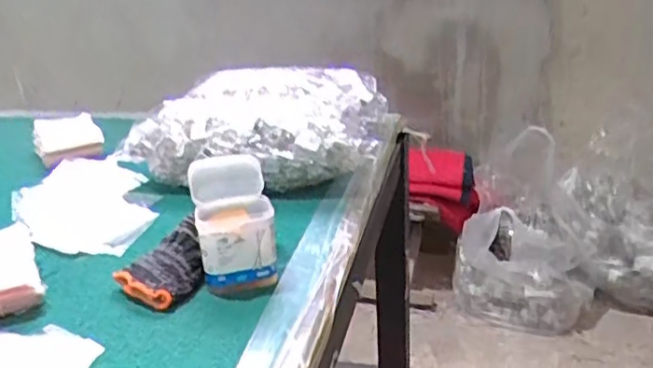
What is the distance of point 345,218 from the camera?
68.5 centimetres

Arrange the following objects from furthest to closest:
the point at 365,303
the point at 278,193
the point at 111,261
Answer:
the point at 365,303, the point at 278,193, the point at 111,261

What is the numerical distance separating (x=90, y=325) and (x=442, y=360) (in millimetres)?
1021

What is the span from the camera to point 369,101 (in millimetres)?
894

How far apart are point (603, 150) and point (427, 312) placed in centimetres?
53.8

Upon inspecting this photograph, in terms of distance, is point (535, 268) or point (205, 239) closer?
point (205, 239)

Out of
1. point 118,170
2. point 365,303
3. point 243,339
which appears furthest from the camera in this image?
point 365,303

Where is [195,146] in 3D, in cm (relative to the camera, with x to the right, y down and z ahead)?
(-14.9, -4.3, 75.2)

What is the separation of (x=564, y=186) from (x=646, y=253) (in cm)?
23.8

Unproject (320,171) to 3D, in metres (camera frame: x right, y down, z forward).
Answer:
(-0.007, -0.014, 0.746)

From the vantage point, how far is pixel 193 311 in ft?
1.774

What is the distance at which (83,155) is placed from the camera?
34.77 inches

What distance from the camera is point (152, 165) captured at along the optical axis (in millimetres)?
782

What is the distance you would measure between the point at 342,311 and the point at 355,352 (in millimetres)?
1071

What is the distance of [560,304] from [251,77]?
92.2cm

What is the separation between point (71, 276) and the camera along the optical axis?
0.607m

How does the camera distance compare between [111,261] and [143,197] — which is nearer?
[111,261]

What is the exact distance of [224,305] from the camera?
0.546m

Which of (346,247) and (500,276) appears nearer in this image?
(346,247)

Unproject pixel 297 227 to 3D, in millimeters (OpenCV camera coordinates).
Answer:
(-30, 44, 676)

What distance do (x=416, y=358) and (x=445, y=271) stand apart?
20.01 inches

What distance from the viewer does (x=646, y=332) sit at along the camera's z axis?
1.484 m

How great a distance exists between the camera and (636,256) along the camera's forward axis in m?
1.342
